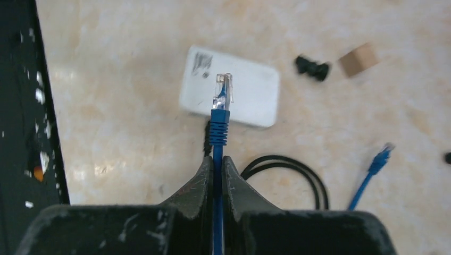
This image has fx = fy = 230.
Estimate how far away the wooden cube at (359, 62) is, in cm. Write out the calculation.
Physical size: about 2.9 cm
Endpoints: (353, 50), (364, 70)
Size in pixels = sqrt((364 - 353)^2 + (70 - 50)^2) = 23 px
Distance from the camera = focal length * physical size / size in pixels = 230 * 2.9 / 23 = 29.0 cm
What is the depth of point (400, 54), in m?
0.350
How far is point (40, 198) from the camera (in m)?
0.194
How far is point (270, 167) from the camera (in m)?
0.257
